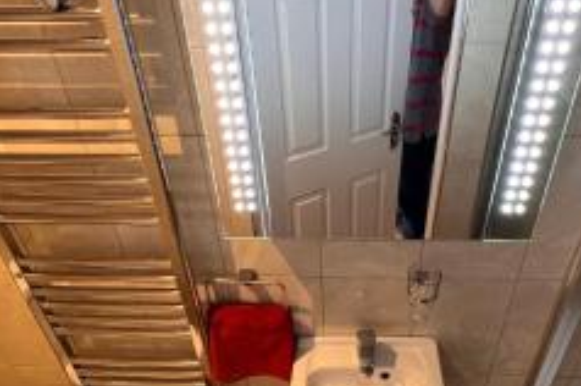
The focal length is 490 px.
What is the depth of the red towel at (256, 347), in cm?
142.2
